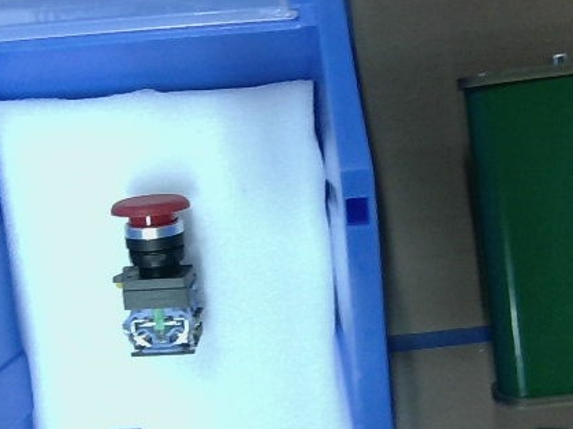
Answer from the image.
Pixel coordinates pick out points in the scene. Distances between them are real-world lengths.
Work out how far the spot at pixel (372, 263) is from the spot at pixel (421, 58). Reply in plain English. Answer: ~16.8cm
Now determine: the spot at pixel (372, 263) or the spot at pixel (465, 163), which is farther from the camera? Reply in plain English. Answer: The spot at pixel (465, 163), it's more distant.
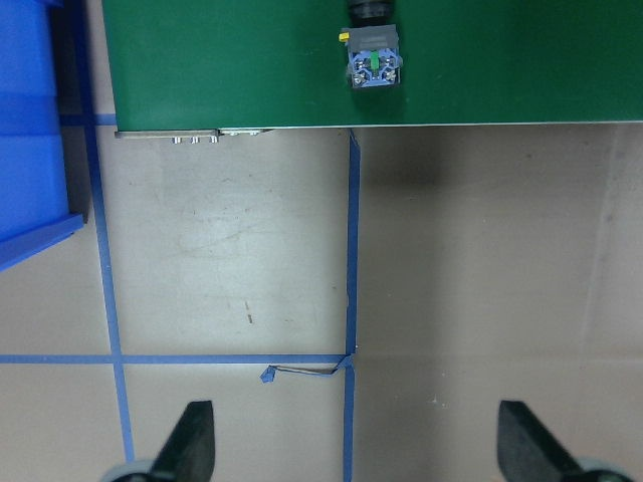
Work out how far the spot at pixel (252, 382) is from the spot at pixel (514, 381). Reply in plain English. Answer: ~27.5cm
